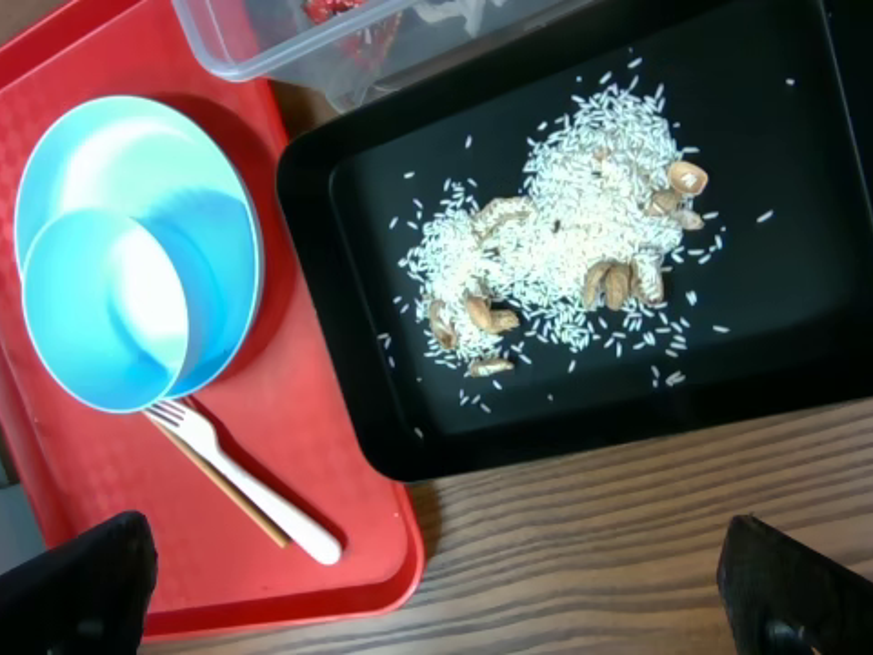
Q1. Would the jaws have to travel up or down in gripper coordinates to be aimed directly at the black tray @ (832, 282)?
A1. Move down.

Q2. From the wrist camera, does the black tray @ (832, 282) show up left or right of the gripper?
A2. The answer is right.

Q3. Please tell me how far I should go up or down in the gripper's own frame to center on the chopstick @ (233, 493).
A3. You'd move 18.8 cm down.

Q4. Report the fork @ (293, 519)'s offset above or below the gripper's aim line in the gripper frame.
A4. Move 19.4 cm down.

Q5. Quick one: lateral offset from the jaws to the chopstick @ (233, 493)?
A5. Just about 13.4 cm left.

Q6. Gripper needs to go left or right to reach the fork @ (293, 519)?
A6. Hmm, left.

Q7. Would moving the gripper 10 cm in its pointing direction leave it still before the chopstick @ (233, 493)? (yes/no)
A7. yes

